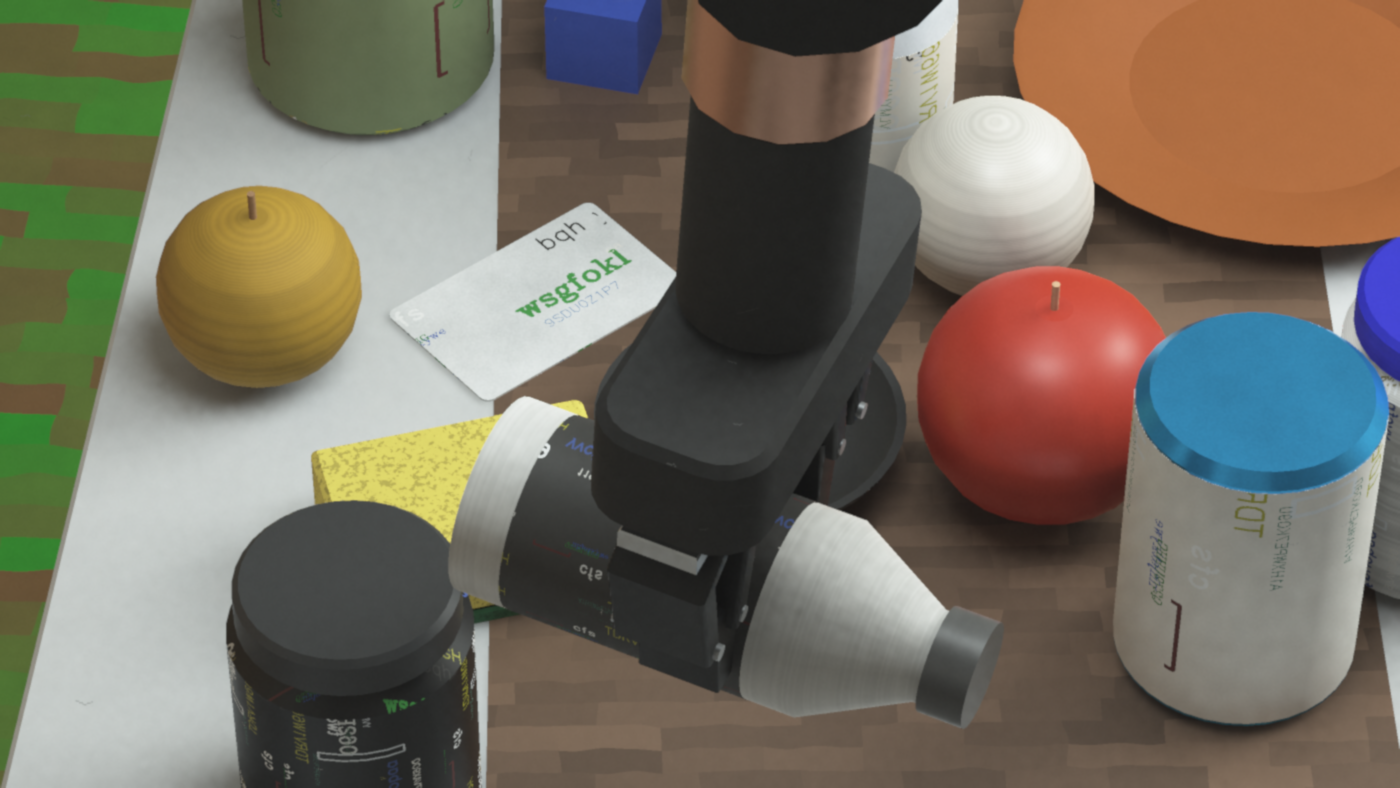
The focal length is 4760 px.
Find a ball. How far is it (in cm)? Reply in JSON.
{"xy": [996, 191], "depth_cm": 152.4}
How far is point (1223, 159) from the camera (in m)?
1.615
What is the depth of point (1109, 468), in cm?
145.7
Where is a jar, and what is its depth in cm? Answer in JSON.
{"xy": [352, 654], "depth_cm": 132.4}
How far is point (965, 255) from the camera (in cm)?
153.3
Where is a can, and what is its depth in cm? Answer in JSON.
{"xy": [1248, 516], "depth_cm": 137.1}
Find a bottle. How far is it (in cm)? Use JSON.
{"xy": [801, 600], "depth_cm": 124.4}
